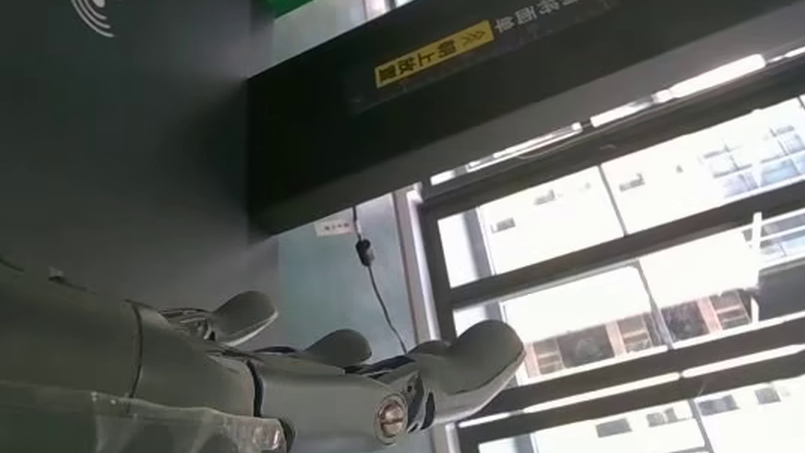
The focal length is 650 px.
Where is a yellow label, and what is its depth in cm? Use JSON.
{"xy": [472, 38], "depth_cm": 46.1}
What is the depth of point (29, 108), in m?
0.325
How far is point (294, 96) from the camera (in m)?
0.525
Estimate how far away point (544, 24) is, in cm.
43.5
